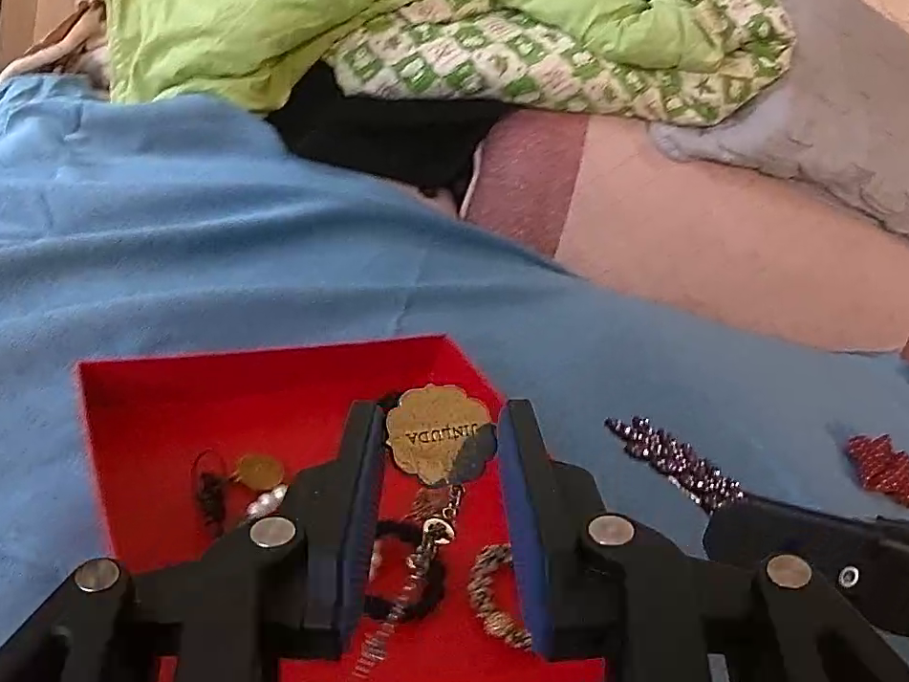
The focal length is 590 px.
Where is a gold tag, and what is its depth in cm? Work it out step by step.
Location: (434, 423)
Opposite edges: (400, 467), (461, 388)
Apparent span = sqrt((461 - 400)^2 + (467 - 388)^2) = 100 px
Physical span ≈ 2.1 cm
Depth = focal length * physical span / apparent span = 590 * 2.1 / 100 = 12.4 cm
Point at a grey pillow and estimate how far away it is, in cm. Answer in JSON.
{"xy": [869, 117], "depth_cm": 65.8}
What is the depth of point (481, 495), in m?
0.318
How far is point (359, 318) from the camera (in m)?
0.427
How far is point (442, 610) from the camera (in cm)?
24.2
